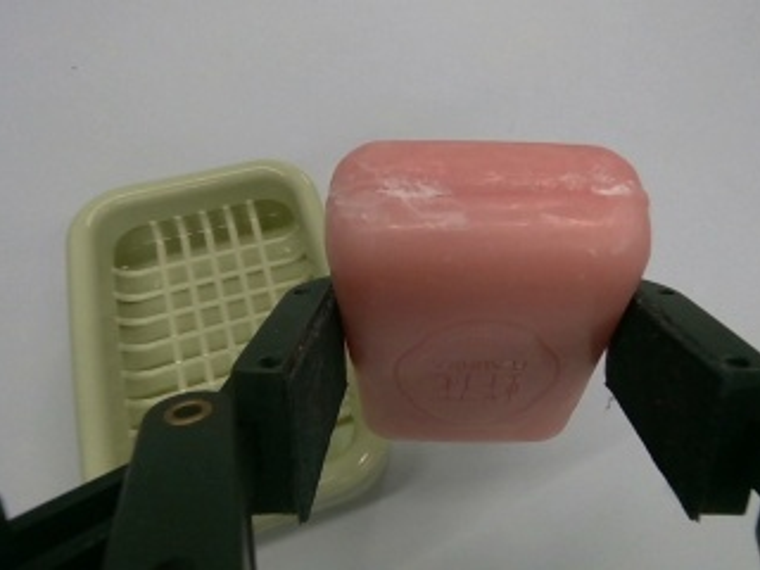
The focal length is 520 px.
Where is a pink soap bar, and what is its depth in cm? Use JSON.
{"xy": [488, 233], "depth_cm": 7.6}
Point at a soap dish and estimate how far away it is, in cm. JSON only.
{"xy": [193, 245], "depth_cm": 19.1}
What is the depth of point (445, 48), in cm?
27.9
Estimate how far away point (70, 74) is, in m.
0.243
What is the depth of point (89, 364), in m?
0.151
